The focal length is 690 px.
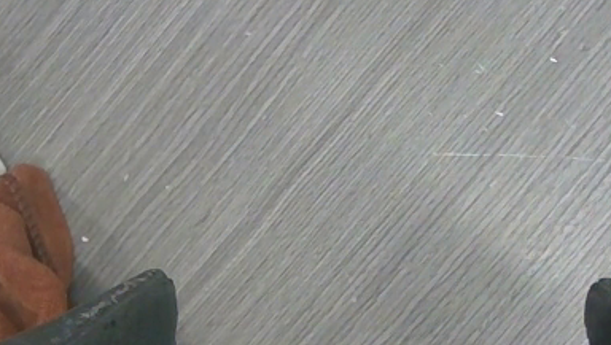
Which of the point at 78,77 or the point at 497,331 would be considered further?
the point at 78,77

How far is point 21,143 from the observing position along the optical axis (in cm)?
36.8

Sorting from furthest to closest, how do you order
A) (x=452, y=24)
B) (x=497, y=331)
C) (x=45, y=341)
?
(x=452, y=24), (x=497, y=331), (x=45, y=341)

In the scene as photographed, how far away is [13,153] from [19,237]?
0.07 metres

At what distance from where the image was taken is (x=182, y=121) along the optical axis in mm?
347

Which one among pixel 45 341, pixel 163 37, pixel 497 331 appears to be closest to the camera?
pixel 45 341

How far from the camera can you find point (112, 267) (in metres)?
0.35

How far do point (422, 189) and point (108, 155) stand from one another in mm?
157

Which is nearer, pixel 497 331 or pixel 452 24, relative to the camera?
pixel 497 331

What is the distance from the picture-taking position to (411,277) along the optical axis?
1.010ft

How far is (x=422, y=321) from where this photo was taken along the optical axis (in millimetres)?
304

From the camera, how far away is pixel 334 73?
1.084 feet

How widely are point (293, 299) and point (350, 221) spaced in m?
0.04

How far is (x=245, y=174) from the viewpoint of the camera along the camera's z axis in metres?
0.34

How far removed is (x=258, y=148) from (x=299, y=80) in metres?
0.04

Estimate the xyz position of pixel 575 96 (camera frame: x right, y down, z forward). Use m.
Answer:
(0.122, -0.035, 0.300)

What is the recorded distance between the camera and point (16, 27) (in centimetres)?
37.8

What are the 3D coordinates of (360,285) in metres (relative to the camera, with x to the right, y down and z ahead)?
(0.026, 0.052, 0.313)

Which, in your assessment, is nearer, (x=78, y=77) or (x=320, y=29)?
(x=320, y=29)

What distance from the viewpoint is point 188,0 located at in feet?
1.17

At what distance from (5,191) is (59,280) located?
63mm

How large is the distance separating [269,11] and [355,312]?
0.15m

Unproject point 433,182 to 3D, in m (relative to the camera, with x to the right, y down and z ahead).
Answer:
(0.059, 0.005, 0.311)
